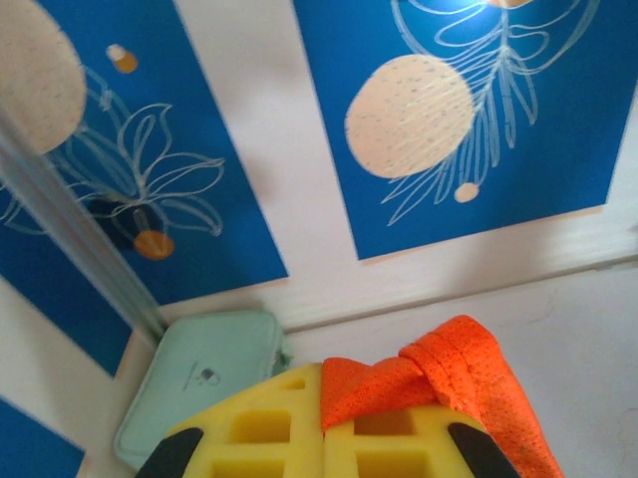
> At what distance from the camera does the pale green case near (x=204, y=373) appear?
Around 24.7 inches
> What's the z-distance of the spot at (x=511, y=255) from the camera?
Around 27.1 inches
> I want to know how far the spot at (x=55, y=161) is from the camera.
Around 20.8 inches
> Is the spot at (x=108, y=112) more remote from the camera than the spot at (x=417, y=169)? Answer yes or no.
No
